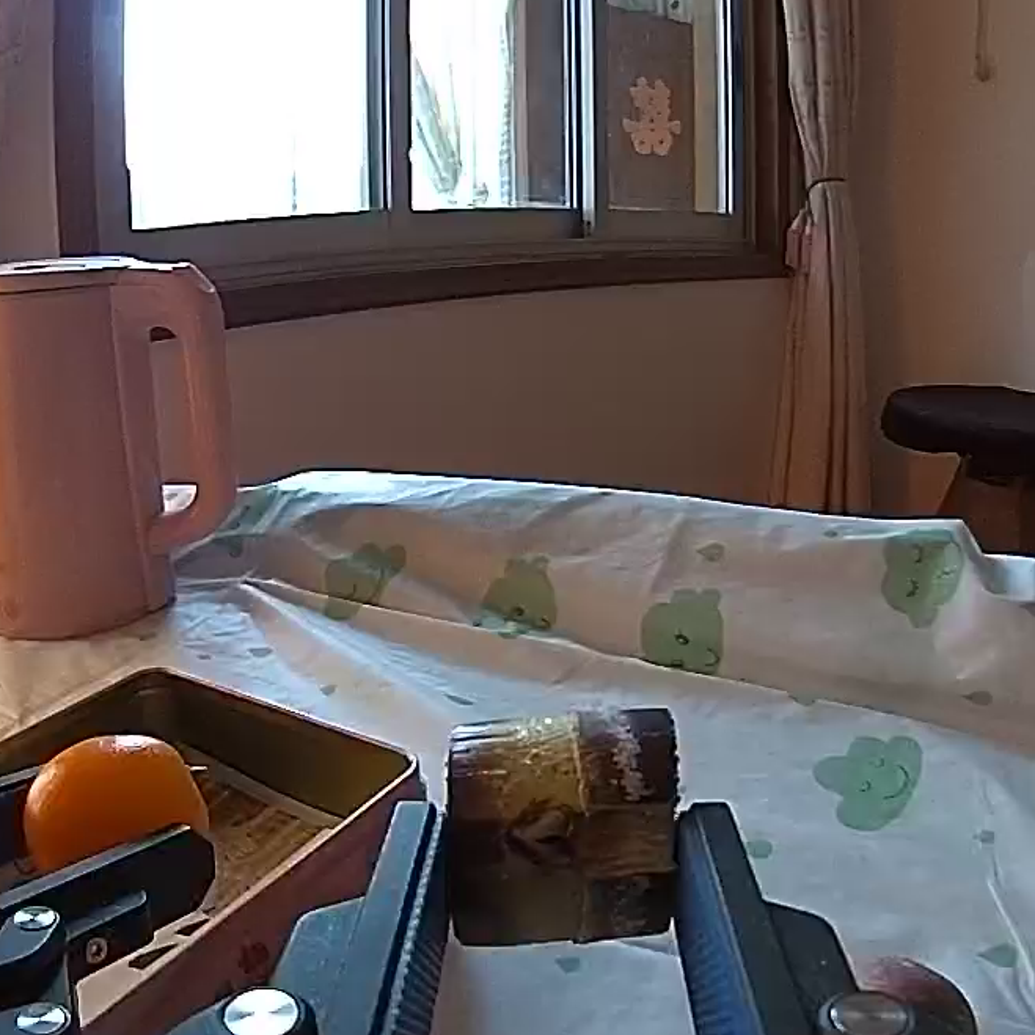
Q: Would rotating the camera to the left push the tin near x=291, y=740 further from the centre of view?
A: no
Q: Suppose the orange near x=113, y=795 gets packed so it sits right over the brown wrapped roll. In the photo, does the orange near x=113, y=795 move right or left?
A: right
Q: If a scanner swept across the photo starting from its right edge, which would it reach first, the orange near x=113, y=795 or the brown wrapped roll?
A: the brown wrapped roll
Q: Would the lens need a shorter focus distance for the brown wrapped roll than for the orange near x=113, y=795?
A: yes
